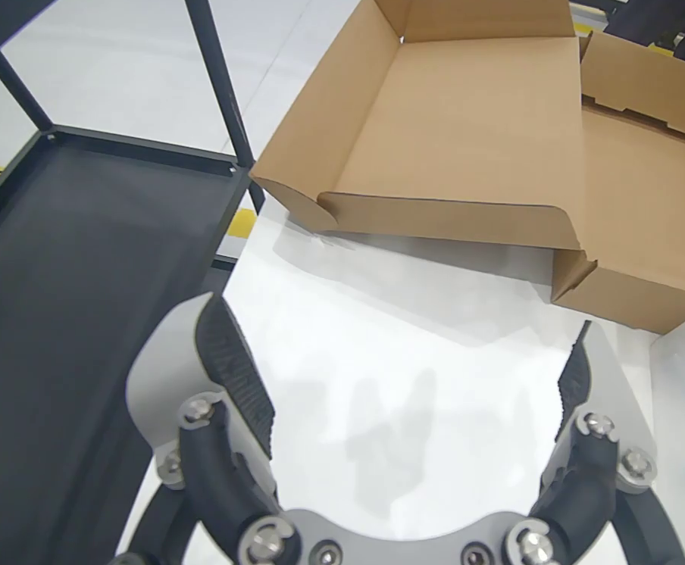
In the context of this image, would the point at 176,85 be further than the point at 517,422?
Yes

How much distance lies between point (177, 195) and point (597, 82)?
1.840 feet

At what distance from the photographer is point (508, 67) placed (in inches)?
14.18

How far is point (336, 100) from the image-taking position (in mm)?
349

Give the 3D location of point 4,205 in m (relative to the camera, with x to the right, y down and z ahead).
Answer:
(-0.485, -0.111, 0.552)

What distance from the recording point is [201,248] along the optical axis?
1.690 feet

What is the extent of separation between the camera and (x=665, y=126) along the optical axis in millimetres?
397

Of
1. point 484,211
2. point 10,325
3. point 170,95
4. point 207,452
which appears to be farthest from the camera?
point 170,95

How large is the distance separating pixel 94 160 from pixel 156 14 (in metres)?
1.396

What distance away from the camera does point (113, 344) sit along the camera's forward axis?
45.7cm

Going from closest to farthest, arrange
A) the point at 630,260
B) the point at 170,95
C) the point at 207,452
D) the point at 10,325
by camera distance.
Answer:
the point at 207,452 → the point at 630,260 → the point at 10,325 → the point at 170,95

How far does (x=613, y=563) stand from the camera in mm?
195

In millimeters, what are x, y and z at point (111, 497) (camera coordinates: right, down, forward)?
(-247, 227, 383)

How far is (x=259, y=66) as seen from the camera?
1.392m

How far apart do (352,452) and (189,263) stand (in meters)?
0.366

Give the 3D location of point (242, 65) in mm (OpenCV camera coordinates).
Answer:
(-364, -790, 1396)

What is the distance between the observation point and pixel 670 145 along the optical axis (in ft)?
1.254

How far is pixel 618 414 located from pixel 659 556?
3.1 cm

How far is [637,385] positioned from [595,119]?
0.325m

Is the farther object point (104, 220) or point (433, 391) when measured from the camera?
point (104, 220)

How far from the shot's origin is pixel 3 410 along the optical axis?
42.8 centimetres

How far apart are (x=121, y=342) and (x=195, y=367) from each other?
1.425 feet

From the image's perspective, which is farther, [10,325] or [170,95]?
[170,95]
